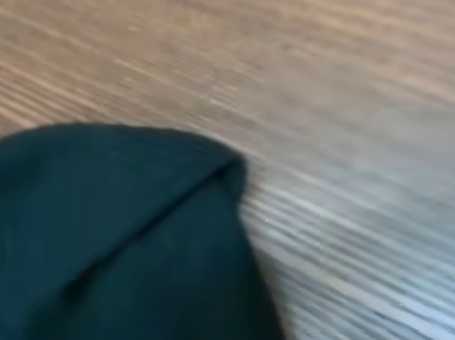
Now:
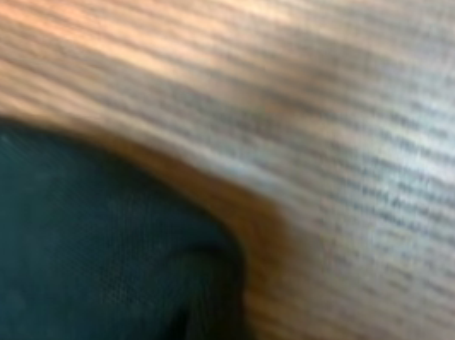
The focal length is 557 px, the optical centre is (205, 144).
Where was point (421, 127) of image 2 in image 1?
[414, 299]
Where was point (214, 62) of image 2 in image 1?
[281, 239]
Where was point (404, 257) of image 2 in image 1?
out of view
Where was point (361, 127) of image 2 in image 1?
[374, 294]
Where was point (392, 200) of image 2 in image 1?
out of view
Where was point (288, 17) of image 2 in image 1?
[331, 217]
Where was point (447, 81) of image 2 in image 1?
[431, 271]
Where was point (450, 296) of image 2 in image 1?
out of view
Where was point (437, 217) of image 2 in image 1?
out of view
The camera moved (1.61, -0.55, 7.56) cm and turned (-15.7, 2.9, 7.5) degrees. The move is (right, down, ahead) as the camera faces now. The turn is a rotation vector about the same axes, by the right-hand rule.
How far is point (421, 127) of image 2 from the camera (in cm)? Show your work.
In image 1: (414, 299)
Lens distortion: small
Without the rotation = (414, 299) rotated by (15.7, -2.9, -7.5) degrees = (384, 117)
Disparity in x = 384 - 421 = -37 px
Pixels from centre = 384 - 205 = 179 px
Depth = (focal length × move right - pixels from centre × move ahead) / disparity = (557 × 1.61 - 179 × 7.56) / (-37) = (896.77 - 1353.24) / (-37) = -456.47 / (-37) = 12.3 cm
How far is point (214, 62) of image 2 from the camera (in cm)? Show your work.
In image 1: (281, 239)
Lens distortion: small
Without the rotation = (281, 239) rotated by (15.7, -2.9, -7.5) degrees = (254, 77)
Disparity in x = 254 - 214 = 40 px
Pixels from centre = 254 - 205 = 49 px
Depth = (focal length × move right - pixels from centre × move ahead) / disparity = (557 × 1.61 - 49 × 7.56) / 40 = (896.77 - 370.44) / 40 = 526.33 / 40 = 13.2 cm
